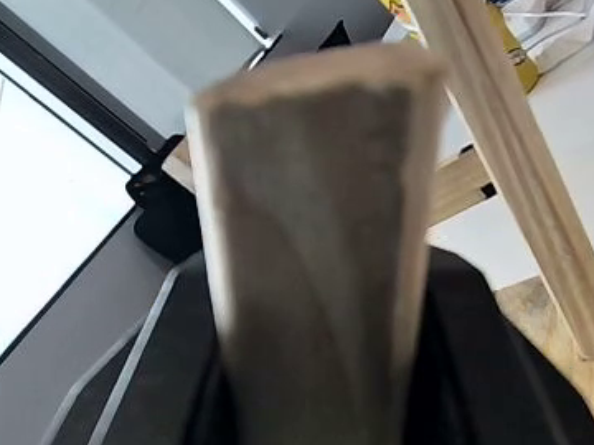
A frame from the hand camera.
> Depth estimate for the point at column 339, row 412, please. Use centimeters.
6.4
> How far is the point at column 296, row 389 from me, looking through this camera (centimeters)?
6.3
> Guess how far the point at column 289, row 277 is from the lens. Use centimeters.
5.8
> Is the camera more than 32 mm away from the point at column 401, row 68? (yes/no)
yes
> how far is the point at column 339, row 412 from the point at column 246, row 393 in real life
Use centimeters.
1.2
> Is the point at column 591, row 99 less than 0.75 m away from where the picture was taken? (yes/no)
yes
